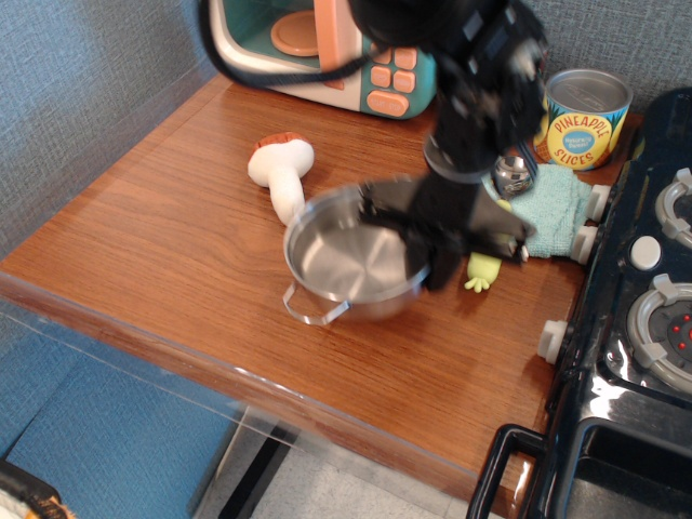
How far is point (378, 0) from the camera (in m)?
0.212
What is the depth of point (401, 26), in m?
0.217
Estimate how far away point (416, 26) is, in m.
0.218
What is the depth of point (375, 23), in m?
0.221
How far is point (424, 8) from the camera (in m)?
0.211
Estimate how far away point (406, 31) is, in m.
0.221
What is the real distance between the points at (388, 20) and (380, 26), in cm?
0.4
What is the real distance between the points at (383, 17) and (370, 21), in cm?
0.5
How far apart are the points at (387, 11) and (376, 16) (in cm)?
0.4
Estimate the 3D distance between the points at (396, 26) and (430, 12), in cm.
1.2
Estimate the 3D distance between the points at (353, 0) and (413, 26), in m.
0.025
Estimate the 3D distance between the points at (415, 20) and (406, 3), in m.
0.009
